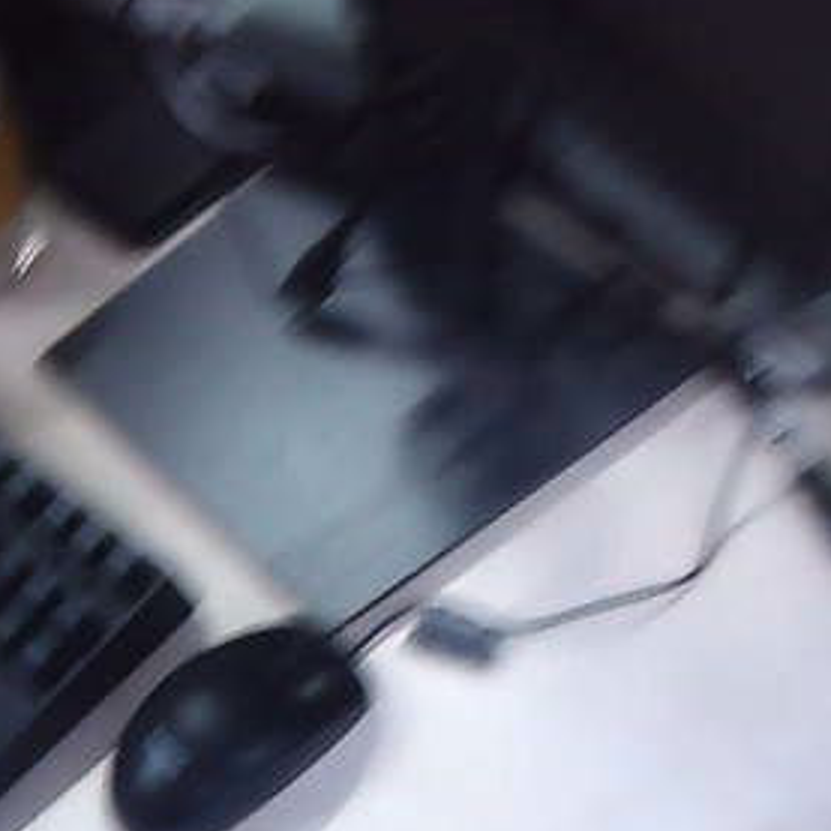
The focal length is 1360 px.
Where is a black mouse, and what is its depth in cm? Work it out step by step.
Pixel: (259, 706)
Opposite edges: (120, 816), (333, 645)
Apparent size = √((333 − 120)² + (816 − 645)²) = 273 px
Physical size ≈ 10.4 cm
Depth = focal length × physical size / apparent size = 1360 × 10.4 / 273 = 51.8 cm
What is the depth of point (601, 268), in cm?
63.3
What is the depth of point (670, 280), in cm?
59.9
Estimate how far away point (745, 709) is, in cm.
52.7
